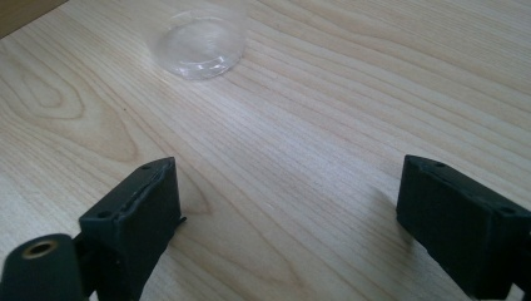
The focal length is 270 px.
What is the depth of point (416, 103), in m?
0.127
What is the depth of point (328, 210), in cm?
10.2
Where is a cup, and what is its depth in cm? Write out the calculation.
Location: (192, 29)
Opposite edges: (145, 39), (244, 39)
Size in the image = 244 - 145 = 99 px
Actual size: about 5.4 cm
Depth = focal length * actual size / size in the image = 270 * 5.4 / 99 = 14.7 cm
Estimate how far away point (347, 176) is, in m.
0.109
